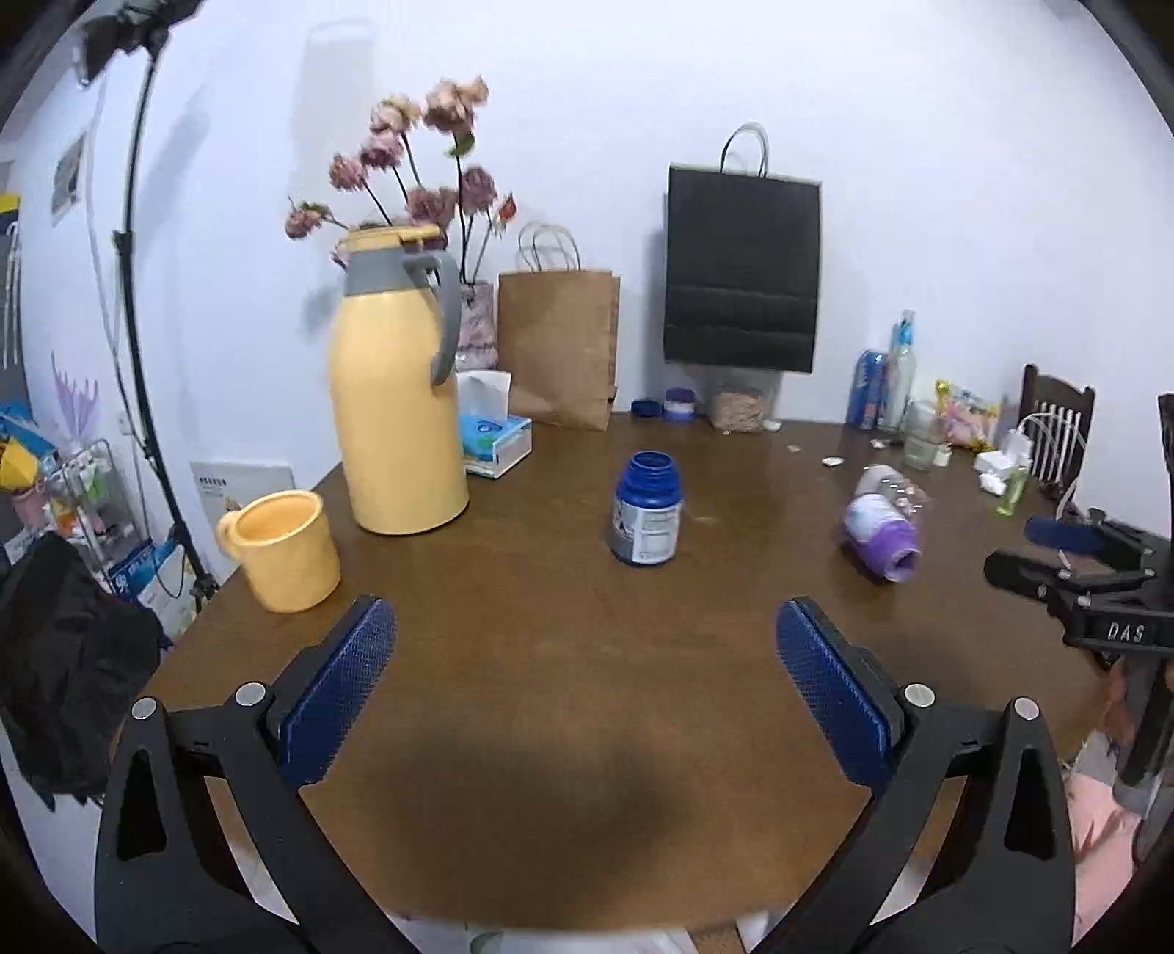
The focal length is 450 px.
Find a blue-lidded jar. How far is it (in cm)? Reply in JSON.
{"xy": [646, 511], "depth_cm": 39.4}
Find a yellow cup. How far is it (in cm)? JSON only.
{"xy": [283, 551], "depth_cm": 30.7}
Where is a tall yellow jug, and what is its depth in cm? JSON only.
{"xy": [397, 382], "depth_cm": 38.7}
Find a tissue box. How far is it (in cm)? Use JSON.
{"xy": [496, 441], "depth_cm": 56.0}
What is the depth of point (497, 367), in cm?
78.4
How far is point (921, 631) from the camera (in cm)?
31.5
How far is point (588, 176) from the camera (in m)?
0.674
